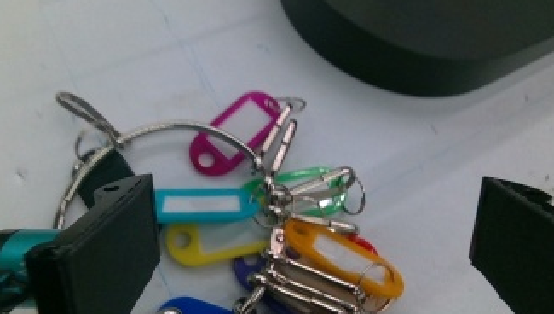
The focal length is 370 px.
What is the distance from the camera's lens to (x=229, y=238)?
145 mm

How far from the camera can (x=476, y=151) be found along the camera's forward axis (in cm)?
18.5

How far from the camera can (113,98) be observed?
6.70 inches

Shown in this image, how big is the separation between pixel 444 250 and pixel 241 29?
147 millimetres

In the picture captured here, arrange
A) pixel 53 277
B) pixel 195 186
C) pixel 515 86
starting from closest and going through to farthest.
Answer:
pixel 53 277
pixel 195 186
pixel 515 86

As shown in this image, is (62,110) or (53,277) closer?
(53,277)

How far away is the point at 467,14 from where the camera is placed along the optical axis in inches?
8.92

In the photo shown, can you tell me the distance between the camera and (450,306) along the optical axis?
0.149 m

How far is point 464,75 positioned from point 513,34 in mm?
76

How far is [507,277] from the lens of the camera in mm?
83

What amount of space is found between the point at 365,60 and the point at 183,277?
5.04 inches

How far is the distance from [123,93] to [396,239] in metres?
0.140

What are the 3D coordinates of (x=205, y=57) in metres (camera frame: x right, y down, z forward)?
(-0.036, -0.050, 0.188)

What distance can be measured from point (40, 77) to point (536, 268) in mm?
197

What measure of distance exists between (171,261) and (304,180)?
0.212ft

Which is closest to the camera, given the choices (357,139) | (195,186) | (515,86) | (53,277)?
(53,277)

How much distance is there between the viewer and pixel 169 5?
19.9cm

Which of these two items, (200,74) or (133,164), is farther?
(200,74)

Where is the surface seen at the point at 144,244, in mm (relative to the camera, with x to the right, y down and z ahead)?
(-32, 21, 88)

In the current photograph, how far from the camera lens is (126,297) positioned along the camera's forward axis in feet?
0.256

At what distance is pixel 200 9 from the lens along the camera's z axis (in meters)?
0.201

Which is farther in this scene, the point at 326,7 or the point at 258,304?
the point at 326,7

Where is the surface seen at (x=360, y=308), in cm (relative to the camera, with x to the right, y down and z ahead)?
(2.9, 5.2, 12.6)
